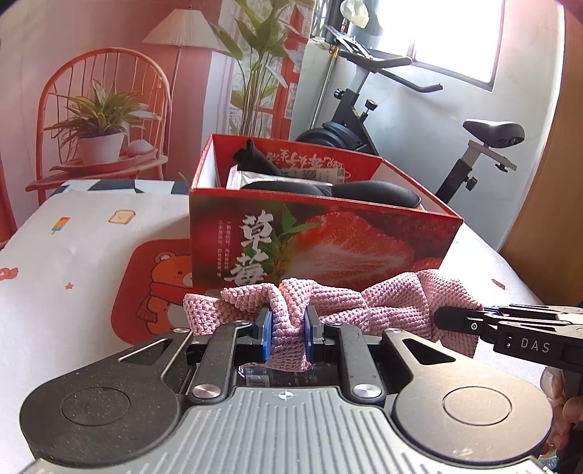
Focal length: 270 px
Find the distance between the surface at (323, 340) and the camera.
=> About 101 millimetres from the camera.
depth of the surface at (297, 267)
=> 278 millimetres, roughly.
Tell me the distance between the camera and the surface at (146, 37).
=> Around 507 millimetres.
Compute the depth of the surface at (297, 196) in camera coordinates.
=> Around 233 millimetres.
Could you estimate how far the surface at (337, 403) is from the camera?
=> About 56 millimetres from the camera.
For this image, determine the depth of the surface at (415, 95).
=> That's 1089 millimetres.
